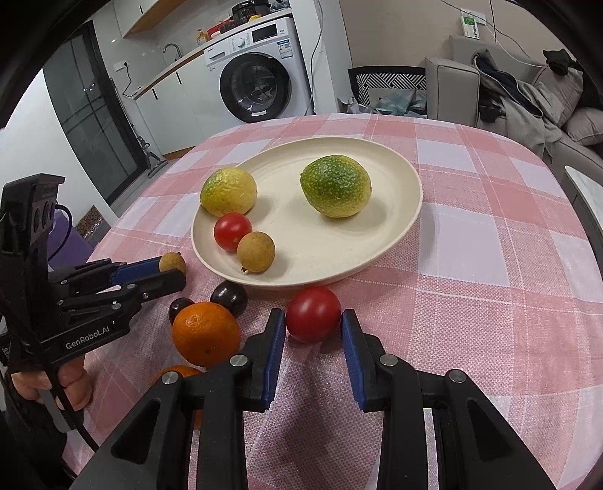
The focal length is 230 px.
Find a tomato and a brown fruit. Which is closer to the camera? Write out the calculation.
Tomato: pixel (312, 315), depth ~ 10.9 cm
Brown fruit: pixel (256, 250), depth ~ 14.5 cm
Compare the depths: 10.9 < 14.5
Closer to the camera: tomato
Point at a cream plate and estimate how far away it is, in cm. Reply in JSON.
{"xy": [319, 249], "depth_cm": 16.6}
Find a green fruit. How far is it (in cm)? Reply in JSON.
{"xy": [335, 184], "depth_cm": 14.8}
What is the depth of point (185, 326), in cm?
10.5
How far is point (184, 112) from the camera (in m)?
1.358
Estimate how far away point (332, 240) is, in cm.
16.9
